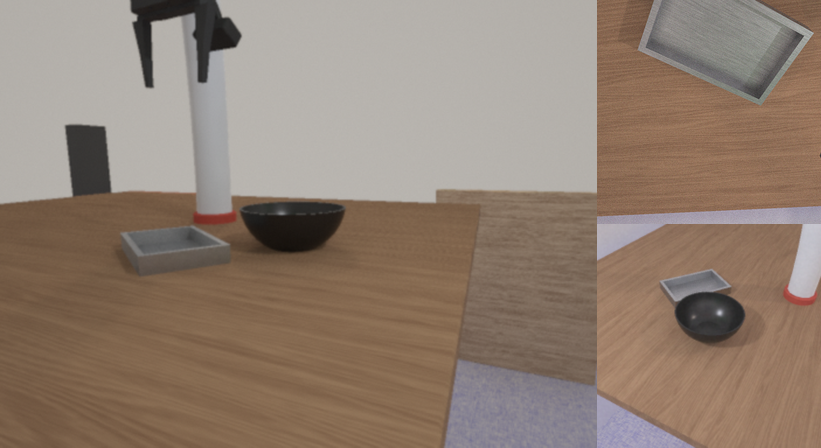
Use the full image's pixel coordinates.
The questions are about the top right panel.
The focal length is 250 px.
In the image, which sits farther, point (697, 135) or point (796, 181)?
point (796, 181)

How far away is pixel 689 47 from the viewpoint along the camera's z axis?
306 mm

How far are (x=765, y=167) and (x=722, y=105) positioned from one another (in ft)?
0.478

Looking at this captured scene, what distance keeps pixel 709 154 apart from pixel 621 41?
0.220 metres

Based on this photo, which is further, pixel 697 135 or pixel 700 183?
pixel 700 183

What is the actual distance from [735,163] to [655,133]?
0.466 feet

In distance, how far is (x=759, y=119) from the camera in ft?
1.204

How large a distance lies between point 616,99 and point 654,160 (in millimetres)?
130

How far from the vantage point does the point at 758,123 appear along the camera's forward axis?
371 mm

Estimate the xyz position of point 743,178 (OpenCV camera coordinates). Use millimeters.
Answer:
(63, 119, 445)

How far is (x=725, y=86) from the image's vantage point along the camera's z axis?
12.25 inches

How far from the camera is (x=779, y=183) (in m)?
0.446

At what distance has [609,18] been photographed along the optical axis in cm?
29.4

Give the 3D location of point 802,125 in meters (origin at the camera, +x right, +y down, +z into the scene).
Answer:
(0.139, 0.020, 0.369)

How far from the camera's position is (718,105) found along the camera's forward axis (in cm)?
35.6

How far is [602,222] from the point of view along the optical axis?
1.896 feet
